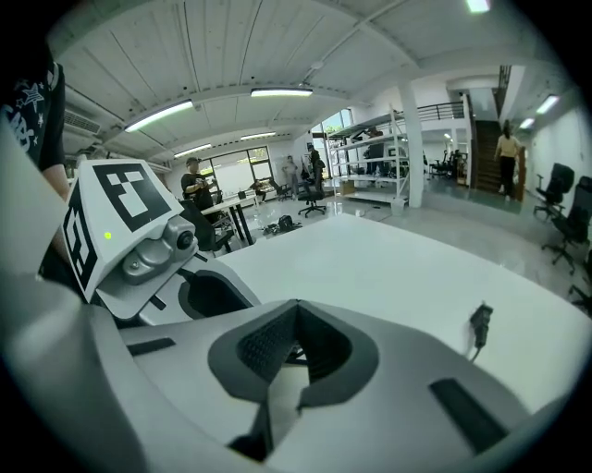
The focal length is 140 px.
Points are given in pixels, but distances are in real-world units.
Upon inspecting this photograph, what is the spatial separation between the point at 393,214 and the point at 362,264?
8.459 feet

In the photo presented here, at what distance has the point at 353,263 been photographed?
229 mm

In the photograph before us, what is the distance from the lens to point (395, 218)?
207.8 centimetres

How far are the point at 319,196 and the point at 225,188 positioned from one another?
390.4cm

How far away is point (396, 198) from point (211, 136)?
490.3 cm

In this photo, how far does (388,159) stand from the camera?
213.7 centimetres

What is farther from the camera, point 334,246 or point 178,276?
point 334,246

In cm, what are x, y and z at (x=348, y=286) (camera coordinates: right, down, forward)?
(7.1, 7.6, 18.7)

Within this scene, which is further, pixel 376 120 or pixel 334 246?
pixel 376 120

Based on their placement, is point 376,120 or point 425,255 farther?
point 376,120

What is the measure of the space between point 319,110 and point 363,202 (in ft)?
10.277

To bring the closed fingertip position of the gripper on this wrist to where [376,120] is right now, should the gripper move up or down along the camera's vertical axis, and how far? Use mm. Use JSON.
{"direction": "up", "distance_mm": 2253}

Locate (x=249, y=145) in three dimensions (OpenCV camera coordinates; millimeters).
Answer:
(-1828, -3280, 4532)

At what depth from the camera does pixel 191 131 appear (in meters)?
2.772

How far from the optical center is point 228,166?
4.618m

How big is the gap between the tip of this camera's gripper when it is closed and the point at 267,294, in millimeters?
118

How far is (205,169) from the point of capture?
4.456 meters

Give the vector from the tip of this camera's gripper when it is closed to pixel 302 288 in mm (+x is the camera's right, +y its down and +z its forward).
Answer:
(14, 32, 99)

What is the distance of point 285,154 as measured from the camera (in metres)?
4.887

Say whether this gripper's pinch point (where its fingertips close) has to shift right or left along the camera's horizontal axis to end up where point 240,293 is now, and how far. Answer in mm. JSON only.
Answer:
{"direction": "left", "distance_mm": 53}

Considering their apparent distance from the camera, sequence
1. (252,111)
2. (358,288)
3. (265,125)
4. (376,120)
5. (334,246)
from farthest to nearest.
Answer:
(265,125) → (252,111) → (376,120) → (334,246) → (358,288)

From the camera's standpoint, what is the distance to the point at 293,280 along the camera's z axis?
0.226m

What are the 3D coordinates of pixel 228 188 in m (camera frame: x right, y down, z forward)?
(-2.636, -1.697, 4.846)

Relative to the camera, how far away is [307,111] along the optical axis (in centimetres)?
337.5

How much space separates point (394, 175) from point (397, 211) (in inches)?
31.26

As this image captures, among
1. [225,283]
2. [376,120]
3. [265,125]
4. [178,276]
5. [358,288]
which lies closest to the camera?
[178,276]

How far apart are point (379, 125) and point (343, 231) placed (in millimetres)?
3422
